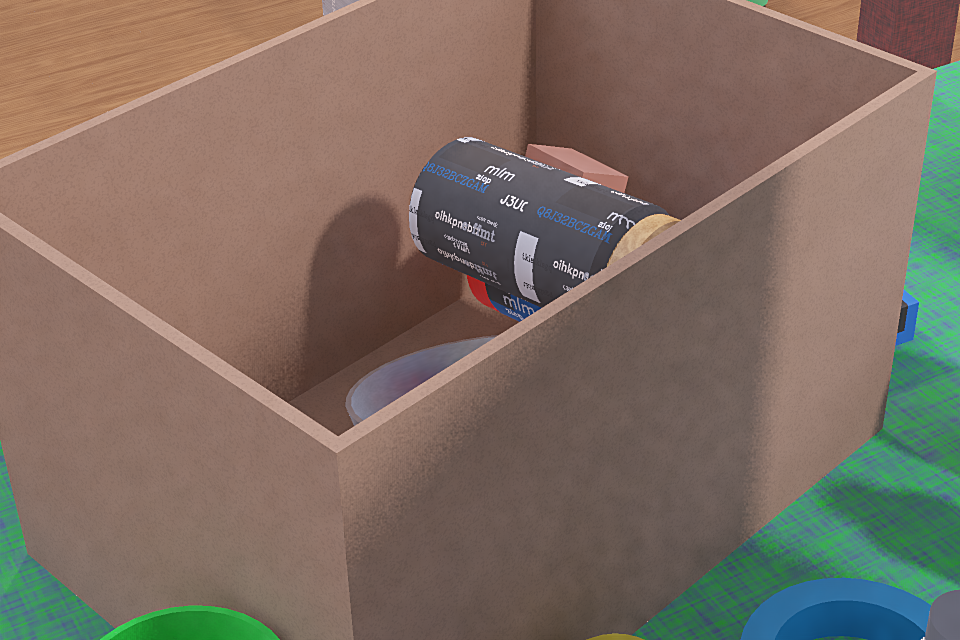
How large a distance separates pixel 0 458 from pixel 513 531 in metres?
0.361

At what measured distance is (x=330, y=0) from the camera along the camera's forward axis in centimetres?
240.6

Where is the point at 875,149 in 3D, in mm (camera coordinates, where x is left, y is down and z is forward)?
(-184, -79, 807)

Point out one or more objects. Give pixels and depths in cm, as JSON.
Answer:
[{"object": "jar", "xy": [523, 220], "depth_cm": 82.5}]

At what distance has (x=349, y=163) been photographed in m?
0.929

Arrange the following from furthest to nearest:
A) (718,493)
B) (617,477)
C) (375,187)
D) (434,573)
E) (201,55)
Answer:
(201,55) → (375,187) → (718,493) → (617,477) → (434,573)

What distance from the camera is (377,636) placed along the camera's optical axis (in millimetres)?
670

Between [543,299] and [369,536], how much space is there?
221 mm

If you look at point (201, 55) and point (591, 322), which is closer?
point (591, 322)

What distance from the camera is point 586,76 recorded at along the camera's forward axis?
0.985 metres

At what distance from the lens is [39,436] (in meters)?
0.800

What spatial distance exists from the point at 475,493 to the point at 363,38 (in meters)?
0.312

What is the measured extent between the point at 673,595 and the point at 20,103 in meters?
1.957

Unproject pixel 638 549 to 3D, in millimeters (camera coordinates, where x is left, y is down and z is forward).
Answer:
(-73, 106, 799)

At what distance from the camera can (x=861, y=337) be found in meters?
0.881

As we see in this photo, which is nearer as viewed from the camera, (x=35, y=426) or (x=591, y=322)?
(x=591, y=322)

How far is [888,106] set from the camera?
2.620 ft

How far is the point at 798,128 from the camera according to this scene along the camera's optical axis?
88.9 cm
